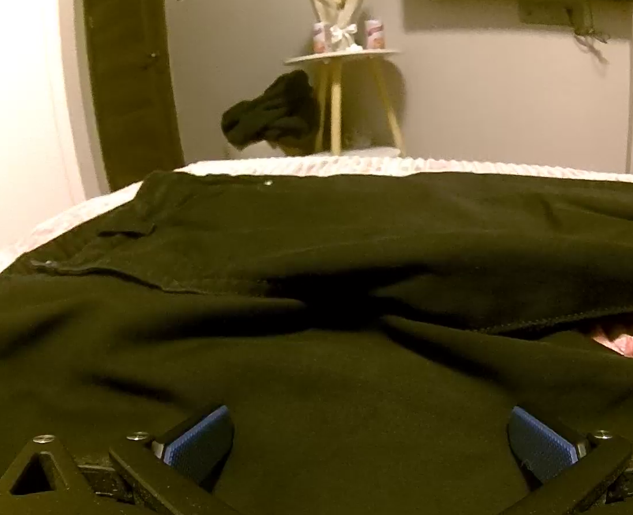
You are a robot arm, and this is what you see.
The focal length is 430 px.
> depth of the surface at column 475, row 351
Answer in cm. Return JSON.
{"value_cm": 15.1}
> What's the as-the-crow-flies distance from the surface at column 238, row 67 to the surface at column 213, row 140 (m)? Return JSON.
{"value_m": 0.427}
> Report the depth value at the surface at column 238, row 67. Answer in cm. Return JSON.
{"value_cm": 198.3}
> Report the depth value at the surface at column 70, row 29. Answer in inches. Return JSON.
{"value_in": 46.2}
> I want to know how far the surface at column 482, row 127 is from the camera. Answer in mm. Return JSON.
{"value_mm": 1574}
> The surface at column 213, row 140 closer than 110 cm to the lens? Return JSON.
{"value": false}
